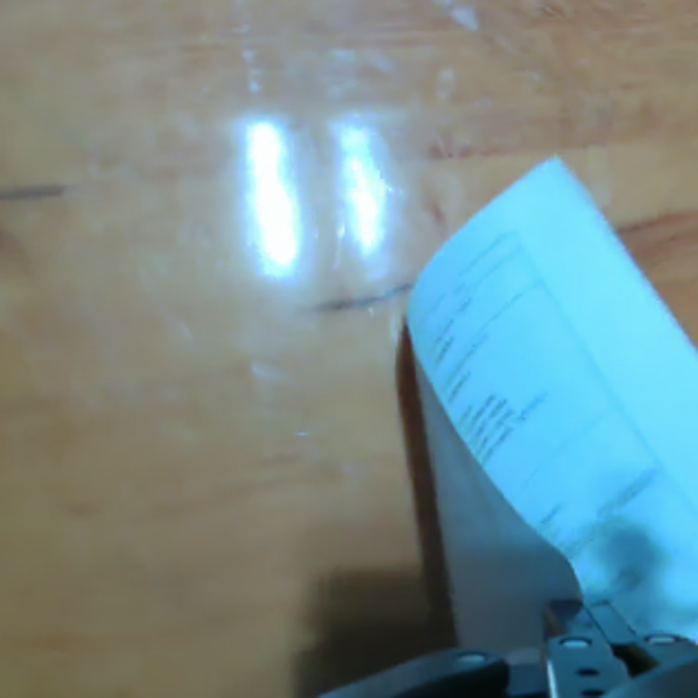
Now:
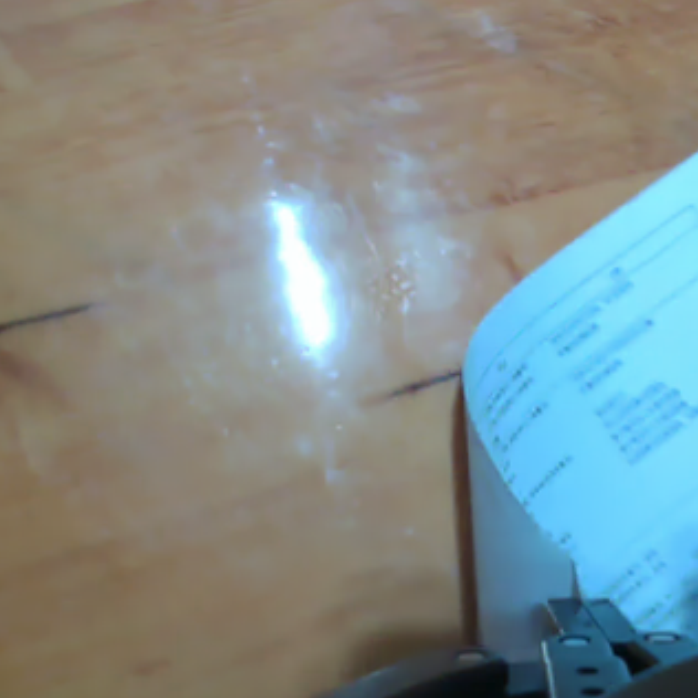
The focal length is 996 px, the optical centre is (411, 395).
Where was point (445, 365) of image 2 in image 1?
[366, 292]
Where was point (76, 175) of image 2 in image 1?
[67, 71]
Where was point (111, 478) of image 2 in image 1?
[66, 342]
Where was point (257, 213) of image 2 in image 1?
[222, 129]
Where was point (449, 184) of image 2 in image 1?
[394, 132]
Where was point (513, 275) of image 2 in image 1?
[437, 221]
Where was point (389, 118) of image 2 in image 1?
[351, 65]
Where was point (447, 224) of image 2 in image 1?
[387, 167]
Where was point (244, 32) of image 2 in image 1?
out of view
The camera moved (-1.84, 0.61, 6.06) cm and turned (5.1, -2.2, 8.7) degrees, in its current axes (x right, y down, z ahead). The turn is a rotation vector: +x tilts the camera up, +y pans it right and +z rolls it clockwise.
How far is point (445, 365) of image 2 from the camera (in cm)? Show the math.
In image 1: (366, 292)
Lens distortion: small
Corrected for the turn = (366, 292) rotated by (-5.1, 2.2, -8.7) degrees = (396, 386)
Parallax in x = 396 - 445 = -49 px
Pixels from centre = 396 - 411 = -15 px
Depth = (focal length × move right - pixels from centre × move ahead) / parallax = (996 × (-1.84) - (-15) × 6.06) / (-49) = (-1832.64 - (-90.9)) / (-49) = -1741.74 / (-49) = 35.5 cm
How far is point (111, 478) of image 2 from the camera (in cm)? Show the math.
In image 1: (66, 342)
Lens distortion: small
Corrected for the turn = (66, 342) rotated by (-5.1, 2.2, -8.7) degrees = (110, 480)
Parallax in y = 480 - 478 = 2 px, too small to triangulate
Estimated depth ≈ 35.2 cm
